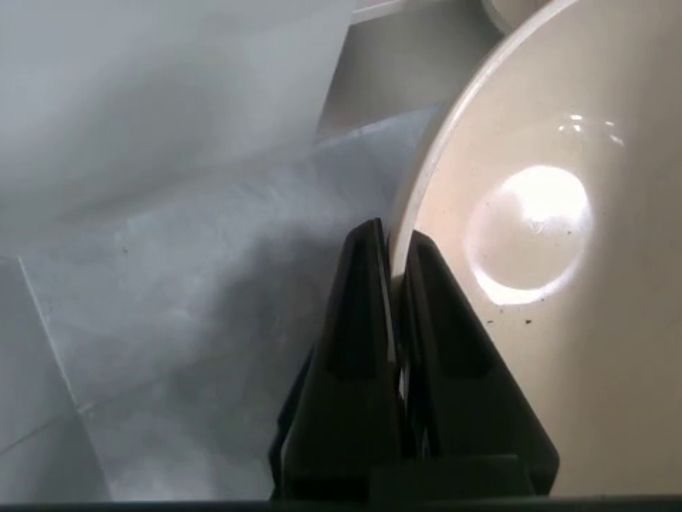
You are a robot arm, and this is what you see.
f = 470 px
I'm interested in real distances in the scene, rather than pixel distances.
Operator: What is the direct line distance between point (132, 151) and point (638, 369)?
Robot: 41.5 cm.
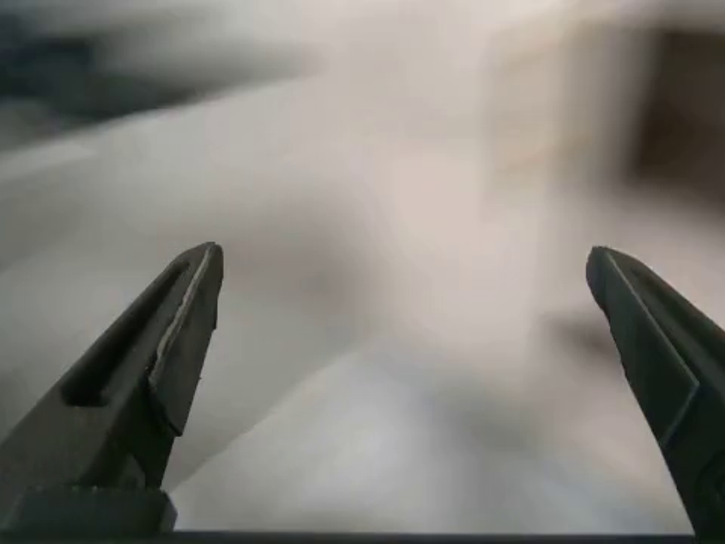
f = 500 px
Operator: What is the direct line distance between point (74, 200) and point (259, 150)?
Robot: 22.5 cm.
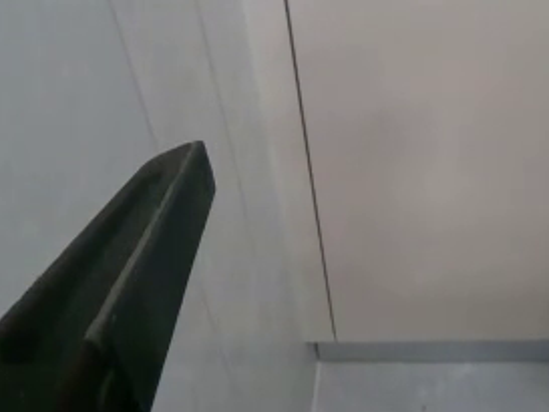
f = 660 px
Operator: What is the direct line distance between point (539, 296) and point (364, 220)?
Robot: 23.0 cm.
